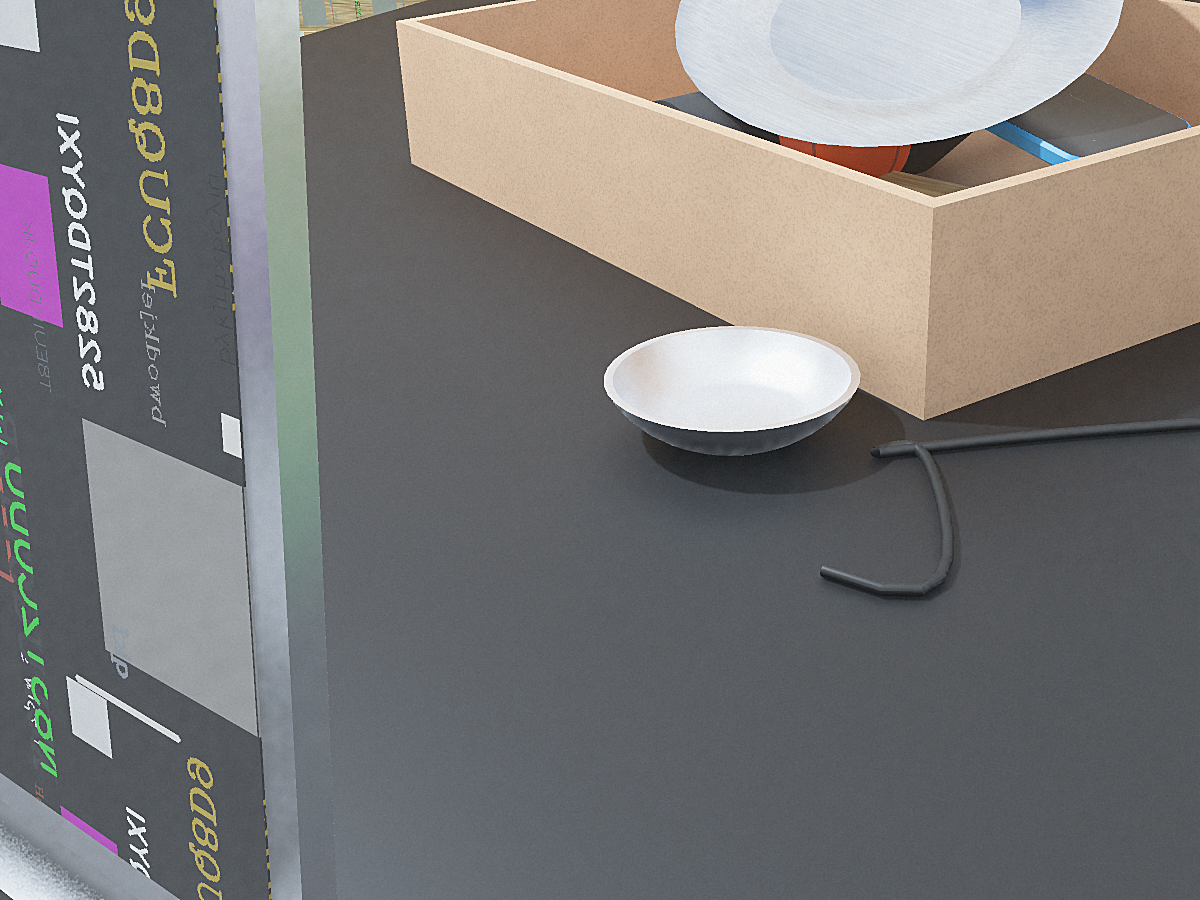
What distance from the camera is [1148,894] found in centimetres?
32.7

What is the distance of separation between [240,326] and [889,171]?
530mm

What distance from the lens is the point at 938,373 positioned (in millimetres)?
526

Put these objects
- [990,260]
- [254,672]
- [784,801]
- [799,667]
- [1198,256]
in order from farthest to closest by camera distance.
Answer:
[1198,256] > [990,260] > [799,667] > [784,801] > [254,672]

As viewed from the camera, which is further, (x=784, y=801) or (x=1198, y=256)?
(x=1198, y=256)

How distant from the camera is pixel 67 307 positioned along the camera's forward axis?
279mm

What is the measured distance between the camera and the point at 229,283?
0.807 ft

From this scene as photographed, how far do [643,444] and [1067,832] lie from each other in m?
0.219

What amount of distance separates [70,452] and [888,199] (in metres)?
0.306

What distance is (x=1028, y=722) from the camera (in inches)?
14.99

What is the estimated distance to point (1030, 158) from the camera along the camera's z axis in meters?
0.778

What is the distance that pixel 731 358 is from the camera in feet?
1.830

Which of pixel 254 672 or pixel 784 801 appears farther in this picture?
pixel 784 801

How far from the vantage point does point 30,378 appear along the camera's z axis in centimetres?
29.5

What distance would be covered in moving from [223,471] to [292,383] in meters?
0.023

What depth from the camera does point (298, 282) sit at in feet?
0.802

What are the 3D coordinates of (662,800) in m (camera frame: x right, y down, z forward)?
(0.014, 0.081, 0.362)

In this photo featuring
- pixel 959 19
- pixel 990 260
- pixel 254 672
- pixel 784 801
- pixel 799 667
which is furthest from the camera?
pixel 959 19

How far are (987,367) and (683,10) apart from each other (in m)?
0.273

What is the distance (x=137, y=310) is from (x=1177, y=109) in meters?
0.629

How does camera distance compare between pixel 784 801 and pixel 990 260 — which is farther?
pixel 990 260

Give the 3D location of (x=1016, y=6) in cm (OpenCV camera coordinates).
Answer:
(18.6, -19.8, 69.8)

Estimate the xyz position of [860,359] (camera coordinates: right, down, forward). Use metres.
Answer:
(0.092, -0.032, 0.551)
